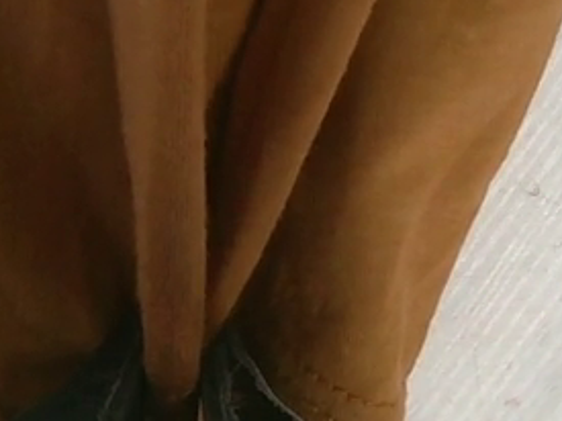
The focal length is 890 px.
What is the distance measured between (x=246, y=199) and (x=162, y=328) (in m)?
0.021

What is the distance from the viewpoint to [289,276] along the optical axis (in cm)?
12.9

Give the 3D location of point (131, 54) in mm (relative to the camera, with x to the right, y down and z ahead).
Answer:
(-19, -20, 112)

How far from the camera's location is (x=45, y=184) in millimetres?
118

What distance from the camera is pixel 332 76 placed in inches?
4.59

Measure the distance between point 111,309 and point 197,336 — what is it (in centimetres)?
1.4

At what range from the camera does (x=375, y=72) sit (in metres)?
0.120

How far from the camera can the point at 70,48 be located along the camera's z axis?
0.368 ft

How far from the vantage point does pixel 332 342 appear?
133 millimetres

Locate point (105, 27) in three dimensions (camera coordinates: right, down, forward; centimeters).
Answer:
(-2.3, -2.3, 11.2)

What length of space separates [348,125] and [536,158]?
52mm

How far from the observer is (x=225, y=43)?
11.3cm

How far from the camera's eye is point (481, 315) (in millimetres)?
174

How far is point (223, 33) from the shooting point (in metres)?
0.112

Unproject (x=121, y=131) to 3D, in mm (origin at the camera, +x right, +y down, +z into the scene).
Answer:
(-21, -10, 117)

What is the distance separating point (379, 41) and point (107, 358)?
0.056 meters
